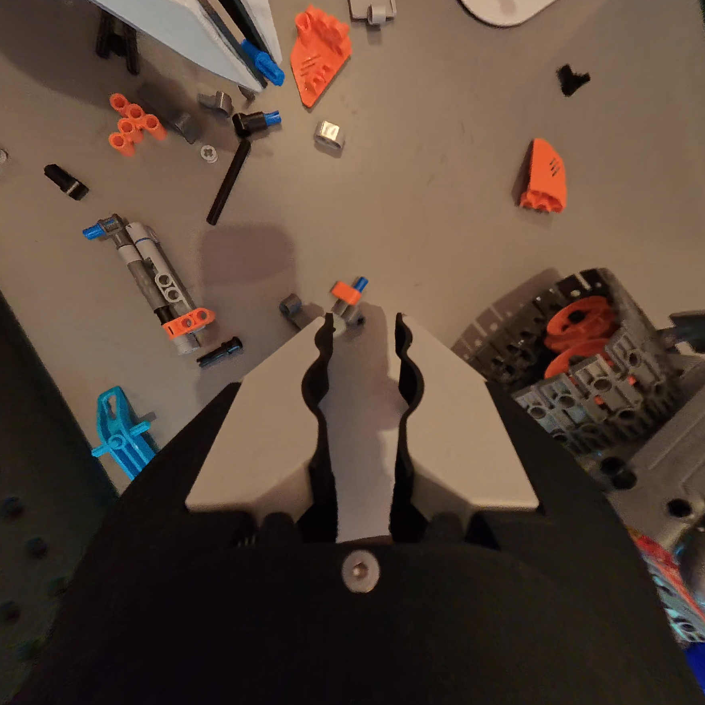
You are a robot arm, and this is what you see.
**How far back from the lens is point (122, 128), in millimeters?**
Around 160 millimeters

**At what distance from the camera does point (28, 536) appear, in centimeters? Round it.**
Around 15 centimeters

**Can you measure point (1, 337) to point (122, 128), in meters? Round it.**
Around 0.11 meters

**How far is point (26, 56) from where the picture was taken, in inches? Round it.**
Around 6 inches

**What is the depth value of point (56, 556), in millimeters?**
Around 157 millimeters

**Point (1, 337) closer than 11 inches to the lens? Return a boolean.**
True

